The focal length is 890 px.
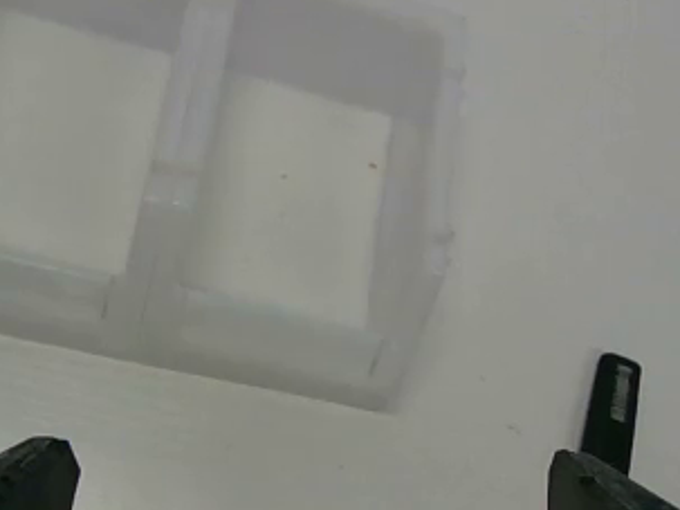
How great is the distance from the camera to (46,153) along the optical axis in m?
0.436

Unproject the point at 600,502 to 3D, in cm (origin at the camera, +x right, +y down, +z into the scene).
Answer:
(3.5, 3.3, 11.6)

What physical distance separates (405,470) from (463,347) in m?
0.075

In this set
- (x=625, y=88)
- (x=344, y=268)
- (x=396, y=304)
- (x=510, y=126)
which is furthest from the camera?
(x=625, y=88)

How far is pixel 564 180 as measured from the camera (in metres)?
0.520

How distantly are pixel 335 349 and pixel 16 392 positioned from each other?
0.142 meters

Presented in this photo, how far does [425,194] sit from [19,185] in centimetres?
19.2

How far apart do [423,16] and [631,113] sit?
0.614 ft

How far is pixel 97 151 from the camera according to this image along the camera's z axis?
44.4 centimetres

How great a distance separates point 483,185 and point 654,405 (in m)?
0.153

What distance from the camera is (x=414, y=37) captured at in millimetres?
442

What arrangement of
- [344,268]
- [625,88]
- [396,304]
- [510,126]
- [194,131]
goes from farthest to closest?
[625,88]
[510,126]
[344,268]
[396,304]
[194,131]

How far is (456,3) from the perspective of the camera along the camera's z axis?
1.819 ft

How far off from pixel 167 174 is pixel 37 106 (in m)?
0.122

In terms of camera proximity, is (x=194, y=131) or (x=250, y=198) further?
(x=250, y=198)

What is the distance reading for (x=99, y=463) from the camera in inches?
14.98

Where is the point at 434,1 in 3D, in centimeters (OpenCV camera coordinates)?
(5.7, -15.0, 55.0)

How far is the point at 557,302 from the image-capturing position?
483mm

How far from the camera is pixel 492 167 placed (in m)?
0.509

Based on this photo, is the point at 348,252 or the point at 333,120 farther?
the point at 333,120

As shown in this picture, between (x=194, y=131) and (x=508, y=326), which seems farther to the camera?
(x=508, y=326)

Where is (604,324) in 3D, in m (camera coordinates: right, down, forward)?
(0.146, 0.039, 0.485)

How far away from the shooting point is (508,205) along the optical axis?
0.501 m
